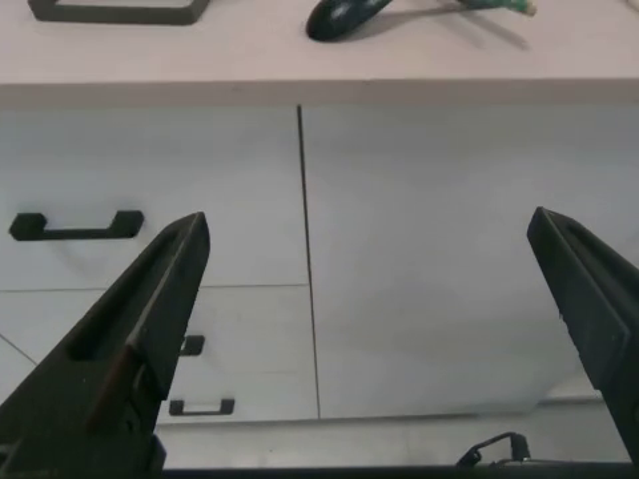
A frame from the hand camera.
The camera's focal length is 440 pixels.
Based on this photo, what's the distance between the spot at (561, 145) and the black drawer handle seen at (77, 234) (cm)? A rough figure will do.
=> 37 cm
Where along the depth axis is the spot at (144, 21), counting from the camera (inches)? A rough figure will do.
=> 11 in
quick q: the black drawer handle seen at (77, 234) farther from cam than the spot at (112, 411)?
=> Yes
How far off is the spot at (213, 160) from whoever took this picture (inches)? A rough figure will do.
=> 12 in
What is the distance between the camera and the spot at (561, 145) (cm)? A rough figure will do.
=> 30 cm
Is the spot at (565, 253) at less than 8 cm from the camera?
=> No
